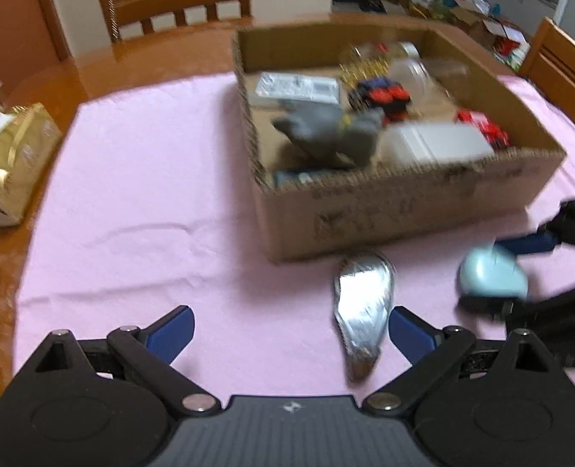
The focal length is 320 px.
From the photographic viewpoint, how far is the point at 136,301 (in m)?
0.197

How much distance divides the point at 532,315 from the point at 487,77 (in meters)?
0.255

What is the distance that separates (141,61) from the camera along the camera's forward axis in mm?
400

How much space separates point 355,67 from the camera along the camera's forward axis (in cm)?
30.1

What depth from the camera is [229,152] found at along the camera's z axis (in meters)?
0.274

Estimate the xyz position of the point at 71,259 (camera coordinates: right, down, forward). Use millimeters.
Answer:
(-177, 21, 213)

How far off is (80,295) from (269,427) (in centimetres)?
20.9

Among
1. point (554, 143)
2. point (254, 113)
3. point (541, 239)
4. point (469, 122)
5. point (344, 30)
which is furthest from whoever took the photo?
point (344, 30)

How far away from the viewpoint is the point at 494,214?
228 millimetres

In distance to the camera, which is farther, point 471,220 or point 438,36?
point 438,36

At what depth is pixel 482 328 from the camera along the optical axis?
18.5 cm

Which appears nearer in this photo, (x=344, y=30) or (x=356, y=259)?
(x=356, y=259)

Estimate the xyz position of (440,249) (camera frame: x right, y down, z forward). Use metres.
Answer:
(0.116, 0.012, 0.220)

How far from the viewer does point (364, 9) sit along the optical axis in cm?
272.1

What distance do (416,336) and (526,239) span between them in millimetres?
137

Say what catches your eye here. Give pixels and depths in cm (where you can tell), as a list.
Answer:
- tape dispenser [363, 310]: 18.8 cm
- cardboard box [401, 209]: 18.6 cm
- red toy [484, 128]: 23.3 cm
- pink cloth [147, 213]: 23.7 cm
- gold packet [8, 162]
- white block [435, 143]: 20.1 cm

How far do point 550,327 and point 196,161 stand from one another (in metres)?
0.285

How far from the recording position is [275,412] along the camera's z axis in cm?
5.8
